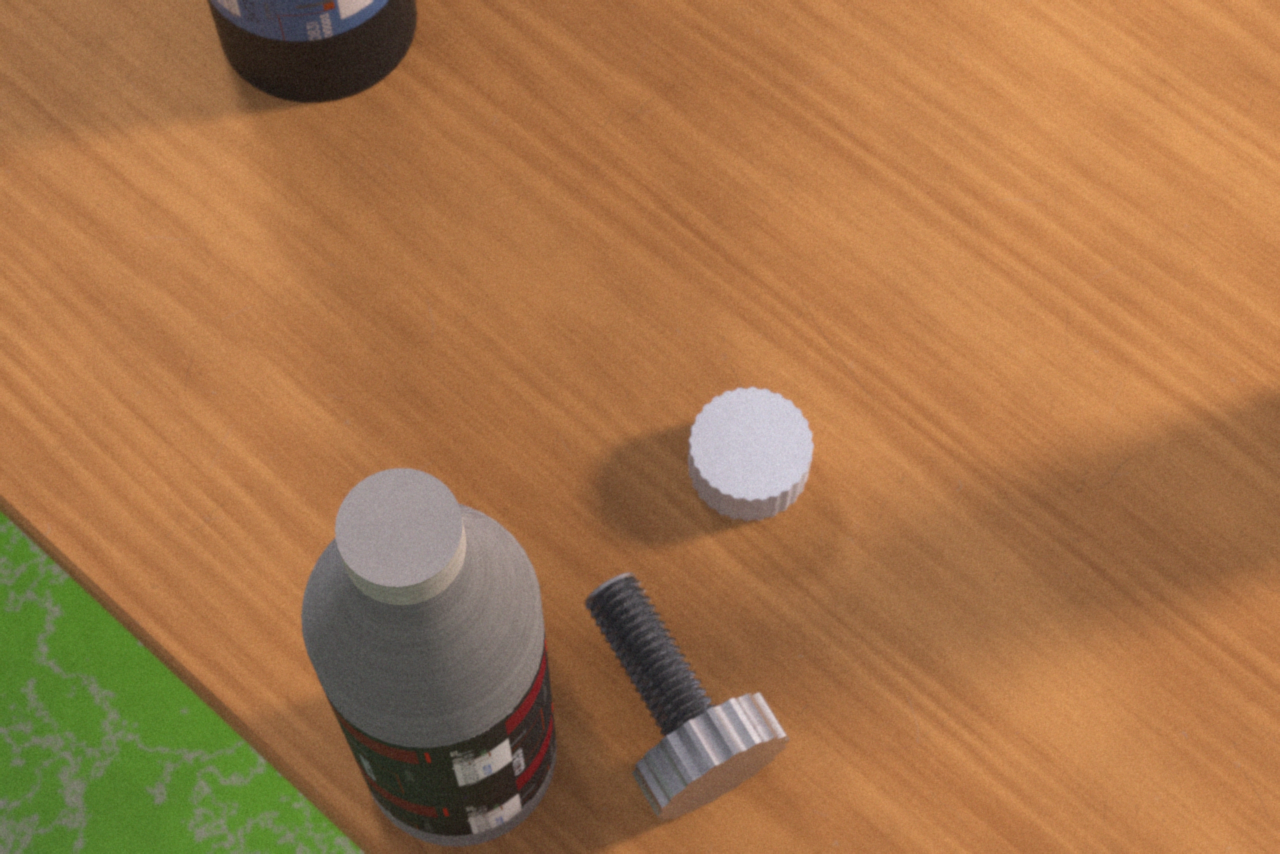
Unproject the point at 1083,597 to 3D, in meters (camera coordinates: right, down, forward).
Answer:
(0.149, 0.057, 0.682)

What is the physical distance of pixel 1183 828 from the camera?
65.0 cm

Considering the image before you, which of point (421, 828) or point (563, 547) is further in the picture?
point (563, 547)

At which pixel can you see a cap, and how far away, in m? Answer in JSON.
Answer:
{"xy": [750, 453], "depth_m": 0.682}

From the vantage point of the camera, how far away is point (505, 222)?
0.740 meters

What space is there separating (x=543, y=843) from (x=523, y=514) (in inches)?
4.45

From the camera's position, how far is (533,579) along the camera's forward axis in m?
0.534

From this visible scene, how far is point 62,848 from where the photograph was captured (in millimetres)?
1389

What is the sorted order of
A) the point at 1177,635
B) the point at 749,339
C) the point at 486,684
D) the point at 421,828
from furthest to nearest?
the point at 749,339
the point at 1177,635
the point at 421,828
the point at 486,684

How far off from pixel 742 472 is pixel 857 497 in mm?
45

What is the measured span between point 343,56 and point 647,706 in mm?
267

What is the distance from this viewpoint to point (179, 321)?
722mm

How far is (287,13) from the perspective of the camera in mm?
708

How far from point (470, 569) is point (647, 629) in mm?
152

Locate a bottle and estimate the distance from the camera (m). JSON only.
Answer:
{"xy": [434, 659], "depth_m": 0.504}

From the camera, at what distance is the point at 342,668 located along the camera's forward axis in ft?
1.690

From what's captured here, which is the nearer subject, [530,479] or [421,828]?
[421,828]

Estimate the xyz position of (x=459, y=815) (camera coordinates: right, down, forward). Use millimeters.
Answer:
(-54, 117, 608)

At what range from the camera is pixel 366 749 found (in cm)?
56.0
